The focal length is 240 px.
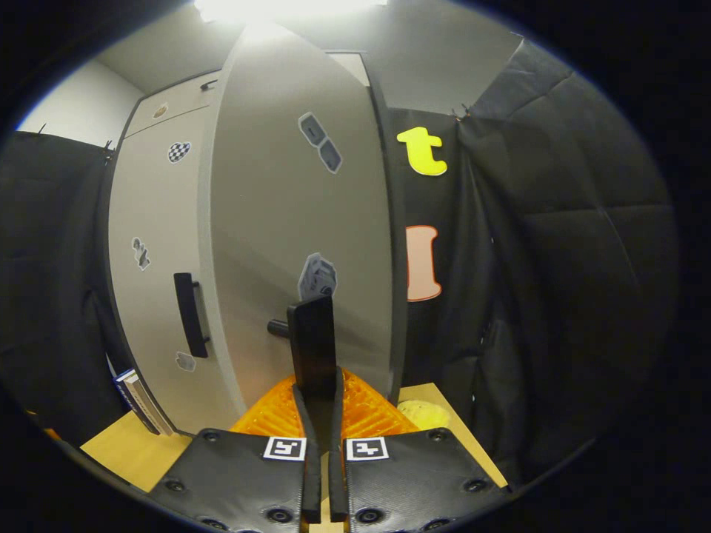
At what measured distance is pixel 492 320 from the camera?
0.64 m

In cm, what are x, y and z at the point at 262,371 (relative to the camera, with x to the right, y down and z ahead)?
(-4.7, 6.2, 10.5)

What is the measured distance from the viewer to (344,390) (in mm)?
104

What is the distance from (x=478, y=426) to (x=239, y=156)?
0.99 m

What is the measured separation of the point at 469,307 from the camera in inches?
26.63

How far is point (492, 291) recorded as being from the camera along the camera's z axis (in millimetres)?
640

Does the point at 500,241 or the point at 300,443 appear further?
the point at 500,241

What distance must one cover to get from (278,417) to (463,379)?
833mm

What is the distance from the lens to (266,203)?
0.354 feet

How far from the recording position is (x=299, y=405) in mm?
87

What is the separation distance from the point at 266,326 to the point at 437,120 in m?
0.86

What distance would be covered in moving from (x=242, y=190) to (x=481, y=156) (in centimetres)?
71.7

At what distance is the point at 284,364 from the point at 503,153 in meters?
0.68

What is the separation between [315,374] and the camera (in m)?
0.11

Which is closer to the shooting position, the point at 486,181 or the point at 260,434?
the point at 260,434

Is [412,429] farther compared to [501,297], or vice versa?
[501,297]

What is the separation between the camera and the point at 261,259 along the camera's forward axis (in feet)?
0.35

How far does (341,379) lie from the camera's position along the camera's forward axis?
0.11 m

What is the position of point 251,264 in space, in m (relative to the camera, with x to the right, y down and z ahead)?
(-0.048, -0.001, 0.102)

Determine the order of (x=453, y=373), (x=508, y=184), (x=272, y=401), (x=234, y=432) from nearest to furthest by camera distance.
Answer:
1. (x=234, y=432)
2. (x=272, y=401)
3. (x=508, y=184)
4. (x=453, y=373)

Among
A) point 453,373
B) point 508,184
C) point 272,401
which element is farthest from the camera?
point 453,373

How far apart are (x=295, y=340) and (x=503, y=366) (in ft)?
2.41

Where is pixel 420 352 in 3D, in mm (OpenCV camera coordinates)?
(218, 313, 703)
